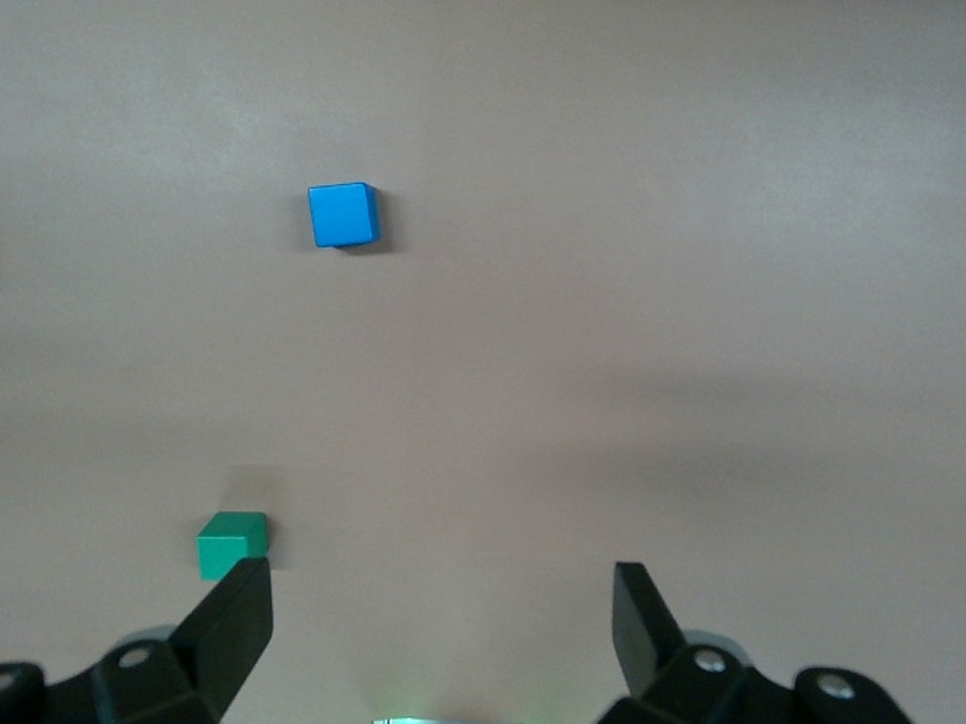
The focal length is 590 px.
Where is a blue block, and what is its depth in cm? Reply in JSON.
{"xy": [343, 210], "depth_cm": 48.4}
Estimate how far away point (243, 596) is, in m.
0.133
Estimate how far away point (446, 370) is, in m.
0.569
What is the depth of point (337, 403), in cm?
57.4
